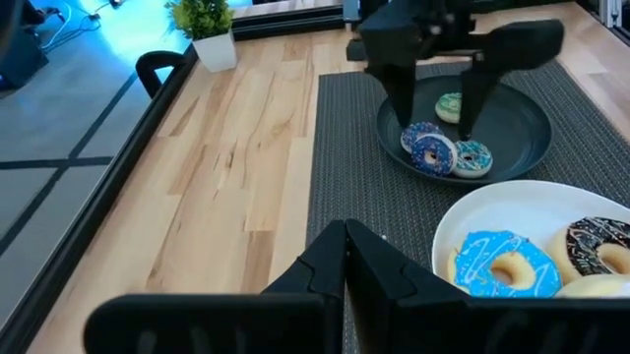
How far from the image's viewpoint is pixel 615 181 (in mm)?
324

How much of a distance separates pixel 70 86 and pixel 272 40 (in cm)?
279.3

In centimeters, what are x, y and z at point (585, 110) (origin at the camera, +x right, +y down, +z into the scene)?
(33.7, -8.8, 39.6)

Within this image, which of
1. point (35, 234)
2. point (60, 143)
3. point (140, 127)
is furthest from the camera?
point (60, 143)

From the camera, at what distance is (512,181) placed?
12.31 inches

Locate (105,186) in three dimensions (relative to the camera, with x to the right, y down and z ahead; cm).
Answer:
(-27.4, 0.8, 41.1)

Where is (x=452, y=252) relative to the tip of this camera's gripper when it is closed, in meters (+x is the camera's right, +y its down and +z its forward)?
(0.105, 0.042, 0.162)

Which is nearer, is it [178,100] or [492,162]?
[492,162]

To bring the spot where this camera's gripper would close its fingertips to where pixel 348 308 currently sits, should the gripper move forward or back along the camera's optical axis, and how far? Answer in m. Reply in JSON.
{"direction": "forward", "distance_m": 0.168}

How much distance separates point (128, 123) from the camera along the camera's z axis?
2.105 m

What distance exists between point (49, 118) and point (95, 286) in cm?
266.2

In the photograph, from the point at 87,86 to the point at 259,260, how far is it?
2.998m

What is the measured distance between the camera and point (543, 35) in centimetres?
22.4

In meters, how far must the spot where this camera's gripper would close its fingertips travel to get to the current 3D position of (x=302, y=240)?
0.229

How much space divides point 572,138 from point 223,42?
536 millimetres

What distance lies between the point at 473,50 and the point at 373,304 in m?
0.263

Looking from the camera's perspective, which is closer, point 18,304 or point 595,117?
point 18,304

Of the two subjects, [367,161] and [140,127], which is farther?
[140,127]

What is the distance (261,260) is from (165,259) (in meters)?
0.107

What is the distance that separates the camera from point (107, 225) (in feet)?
1.267

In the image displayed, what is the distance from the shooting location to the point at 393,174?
0.373 metres

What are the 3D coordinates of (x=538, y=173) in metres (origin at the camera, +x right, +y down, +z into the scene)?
(0.242, -0.008, 0.345)

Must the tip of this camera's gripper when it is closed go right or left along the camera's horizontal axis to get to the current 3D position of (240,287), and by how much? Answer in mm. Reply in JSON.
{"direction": "left", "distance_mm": 84}

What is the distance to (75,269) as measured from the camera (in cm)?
34.9

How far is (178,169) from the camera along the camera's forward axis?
43.5 centimetres

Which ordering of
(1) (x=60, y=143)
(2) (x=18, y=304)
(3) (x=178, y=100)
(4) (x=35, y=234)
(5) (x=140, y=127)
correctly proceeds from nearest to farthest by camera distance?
(2) (x=18, y=304)
(5) (x=140, y=127)
(3) (x=178, y=100)
(4) (x=35, y=234)
(1) (x=60, y=143)

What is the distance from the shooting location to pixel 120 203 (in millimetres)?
409
